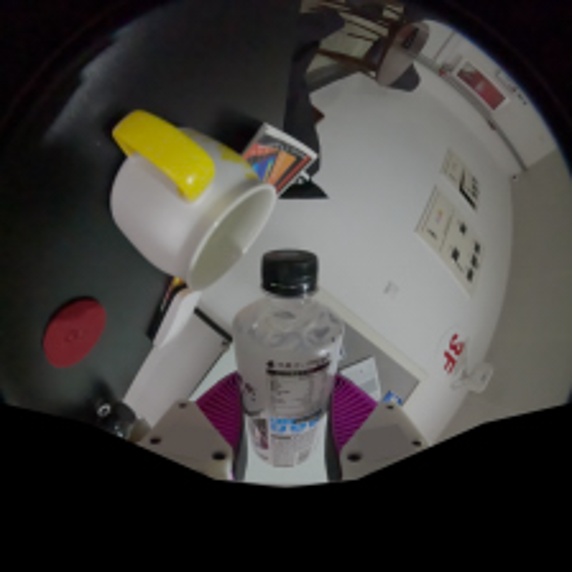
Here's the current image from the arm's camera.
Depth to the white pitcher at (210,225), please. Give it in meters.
about 0.096 m

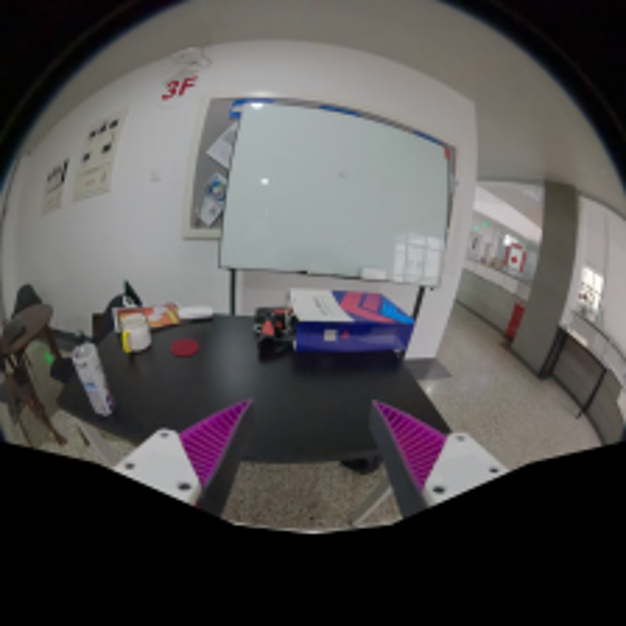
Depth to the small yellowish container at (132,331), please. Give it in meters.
about 0.543 m

